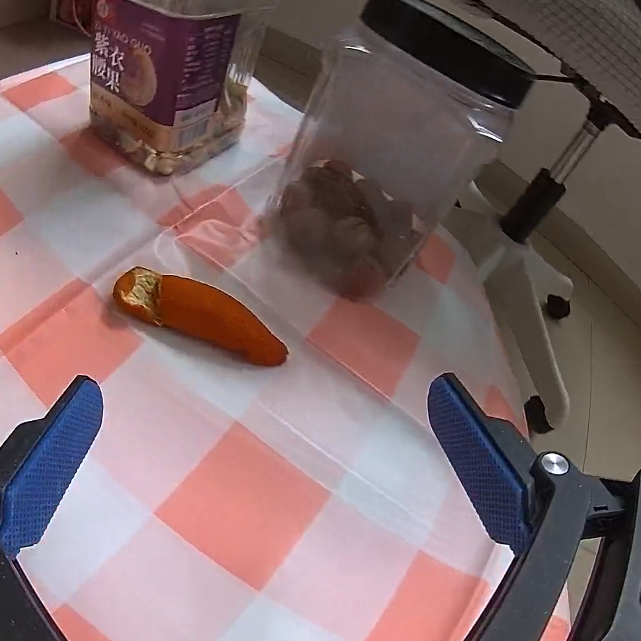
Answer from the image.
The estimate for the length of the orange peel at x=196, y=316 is 8.9 centimeters.
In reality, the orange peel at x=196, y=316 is 2.7 centimeters wide.
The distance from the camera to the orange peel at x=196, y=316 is 18.8 centimeters.
